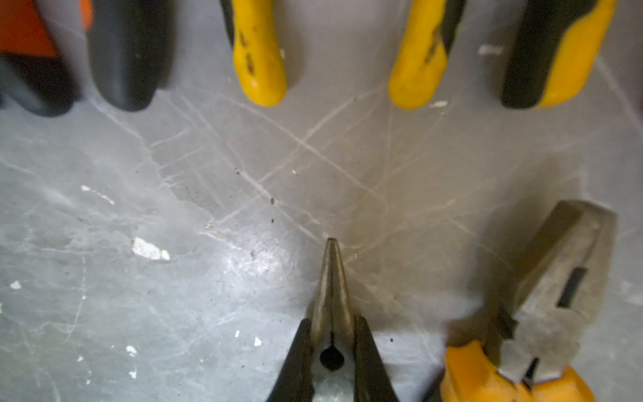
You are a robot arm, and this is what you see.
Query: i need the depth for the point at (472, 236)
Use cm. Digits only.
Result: 8.1
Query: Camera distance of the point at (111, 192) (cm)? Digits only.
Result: 8.5
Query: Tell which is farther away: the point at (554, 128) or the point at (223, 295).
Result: point at (223, 295)
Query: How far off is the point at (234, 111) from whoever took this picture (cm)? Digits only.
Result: 7.3
